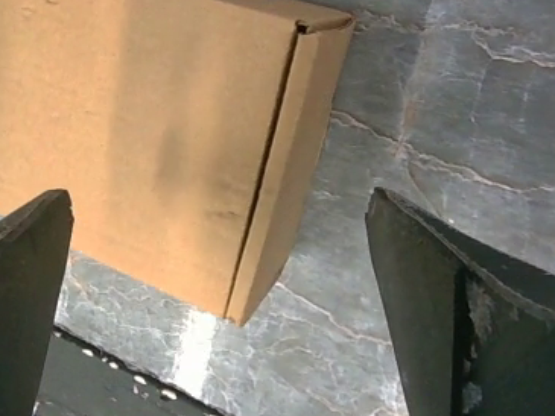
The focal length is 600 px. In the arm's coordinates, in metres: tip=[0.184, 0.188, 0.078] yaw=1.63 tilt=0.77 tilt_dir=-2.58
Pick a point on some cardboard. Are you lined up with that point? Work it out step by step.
Cardboard: at (17, 64)
Spot straight below the gripper: (241, 184)
Gap right in the image ≈ -0.076 m
Gap up in the image ≈ 0.031 m
Image right, in the arm's axes = (cos(yaw), sin(yaw)) = (cos(1.63), sin(1.63)) = (-0.059, 0.998)
Image up, in the arm's axes = (-sin(yaw), cos(yaw)) = (-0.998, -0.059)
Move = gap right × image right + gap up × image up = -0.076 × (-0.059, 0.998) + 0.031 × (-0.998, -0.059) = (-0.026, -0.078) m
Target = tip + move = (0.184, 0.188) + (-0.026, -0.078) = (0.158, 0.110) m
Length of the move = √((-0.026)² + (-0.078)²) = 0.082 m
Lined up (within 0.02 m)? 0.082 ≥ 0.02, so no
